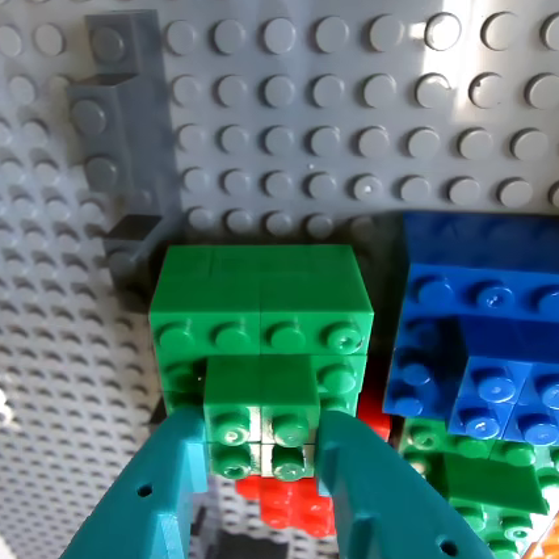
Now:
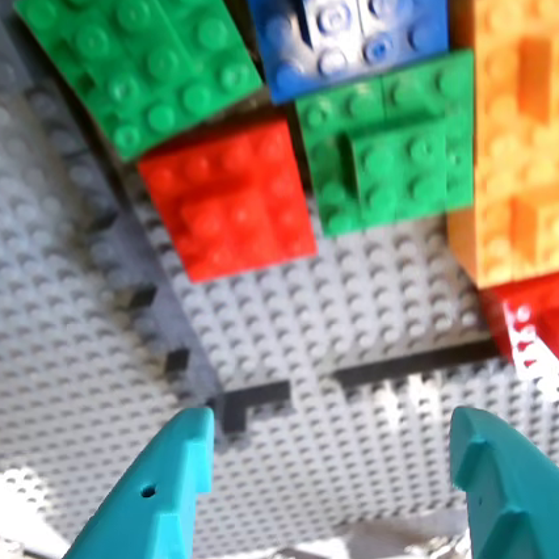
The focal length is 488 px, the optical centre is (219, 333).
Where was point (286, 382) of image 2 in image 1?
[286, 547]
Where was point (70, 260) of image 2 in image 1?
[124, 393]
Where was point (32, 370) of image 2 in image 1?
[50, 452]
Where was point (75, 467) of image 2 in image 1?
[58, 527]
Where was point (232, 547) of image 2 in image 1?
out of view
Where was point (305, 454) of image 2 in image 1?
out of view
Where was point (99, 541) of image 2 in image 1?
on the gripper
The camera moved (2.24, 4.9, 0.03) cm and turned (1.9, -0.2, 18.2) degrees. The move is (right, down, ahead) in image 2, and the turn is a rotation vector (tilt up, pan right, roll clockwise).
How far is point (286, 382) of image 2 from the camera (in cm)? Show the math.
In image 1: (286, 547)
Lens distortion: small
With the camera's turn undone = (286, 547) rotated by (-1.9, 0.2, -18.2) degrees = (356, 534)
Shift in y = 534 - 382 = 152 px
Pixels from centre = 534 - 333 = 201 px
Depth = (focal length * move down - pixels from centre * move ahead) / shift = (488 * 4.9 - 201 * 0.03) / 152 = (2391.2 - 6.03) / 152 = 2385.17 / 152 = 15.7 cm
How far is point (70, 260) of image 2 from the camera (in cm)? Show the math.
In image 1: (124, 393)
Lens distortion: small
With the camera's turn undone = (124, 393) rotated by (-1.9, 0.2, -18.2) degrees = (151, 436)
Shift in y = 436 - 260 = 176 px
Pixels from centre = 436 - 333 = 103 px
Depth = (focal length * move down - pixels from centre * move ahead) / shift = (488 * 4.9 - 103 * 0.03) / 176 = (2391.2 - 3.09) / 176 = 2388.11 / 176 = 13.6 cm
